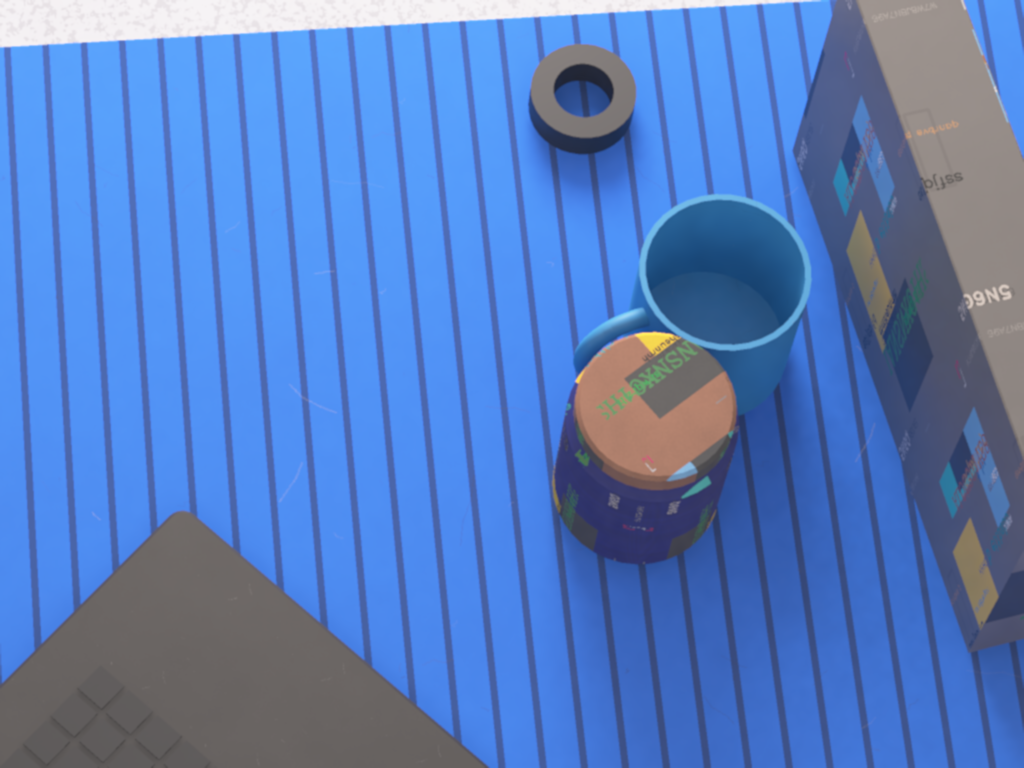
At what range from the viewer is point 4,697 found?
174.3cm

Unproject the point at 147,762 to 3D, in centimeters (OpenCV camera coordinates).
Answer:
(-17.6, 18.2, 173.4)

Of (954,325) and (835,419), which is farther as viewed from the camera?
(835,419)

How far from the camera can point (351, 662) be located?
1.762 m

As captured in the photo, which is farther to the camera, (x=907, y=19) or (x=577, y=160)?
(x=577, y=160)

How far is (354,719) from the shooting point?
1.750m

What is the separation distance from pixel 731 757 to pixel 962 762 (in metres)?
0.115

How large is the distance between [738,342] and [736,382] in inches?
2.37

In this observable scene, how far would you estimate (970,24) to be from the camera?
1723mm

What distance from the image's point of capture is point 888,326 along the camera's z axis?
5.909ft

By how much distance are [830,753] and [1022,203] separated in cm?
29.2

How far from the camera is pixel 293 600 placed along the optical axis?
5.822 ft

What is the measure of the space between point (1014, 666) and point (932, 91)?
298 mm

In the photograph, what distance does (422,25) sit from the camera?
1921 mm

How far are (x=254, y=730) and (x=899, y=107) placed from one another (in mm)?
432

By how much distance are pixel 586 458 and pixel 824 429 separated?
0.170 metres

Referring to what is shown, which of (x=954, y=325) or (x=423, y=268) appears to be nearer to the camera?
(x=954, y=325)

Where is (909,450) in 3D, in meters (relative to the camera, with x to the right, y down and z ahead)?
(0.201, 0.034, 1.816)

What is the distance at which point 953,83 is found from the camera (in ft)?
5.608

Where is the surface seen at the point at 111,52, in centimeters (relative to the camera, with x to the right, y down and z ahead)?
(-21.2, -17.5, 190.2)

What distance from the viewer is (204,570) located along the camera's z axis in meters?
1.776
